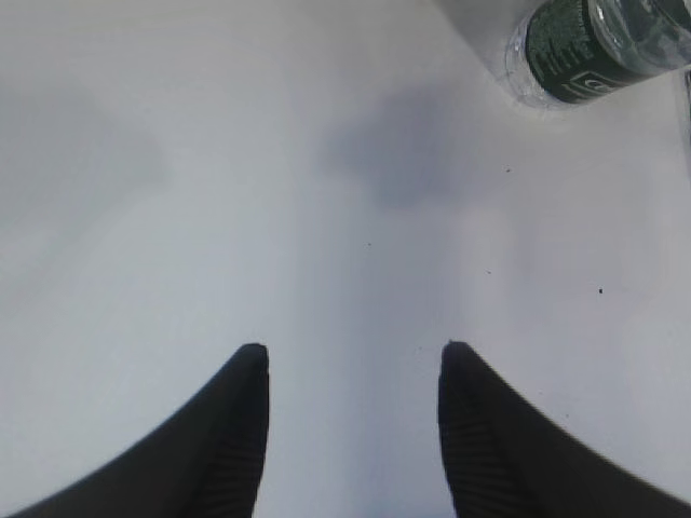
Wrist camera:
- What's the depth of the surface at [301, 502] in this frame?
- 29.8 cm
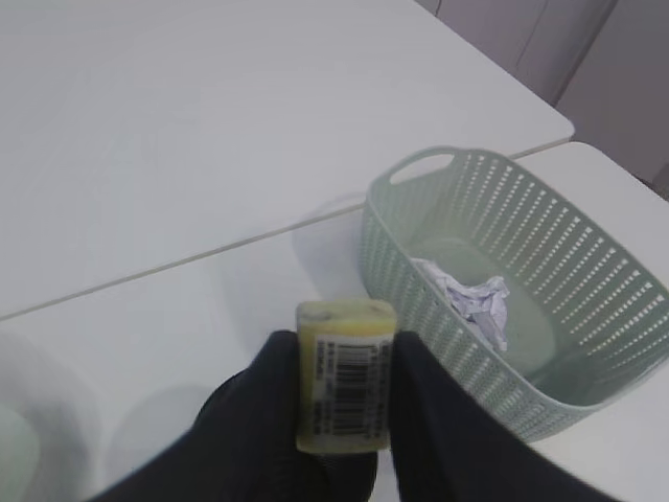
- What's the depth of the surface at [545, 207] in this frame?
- 41.3 cm
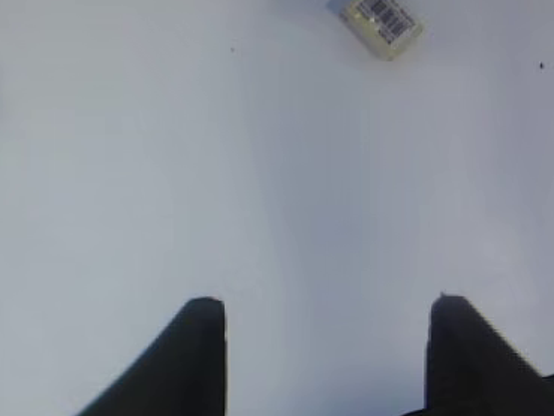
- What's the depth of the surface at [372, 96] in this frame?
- 33.3 cm
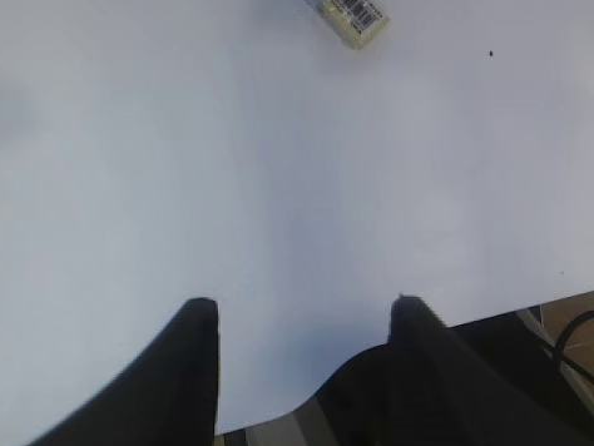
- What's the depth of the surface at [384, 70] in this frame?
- 32.7 cm
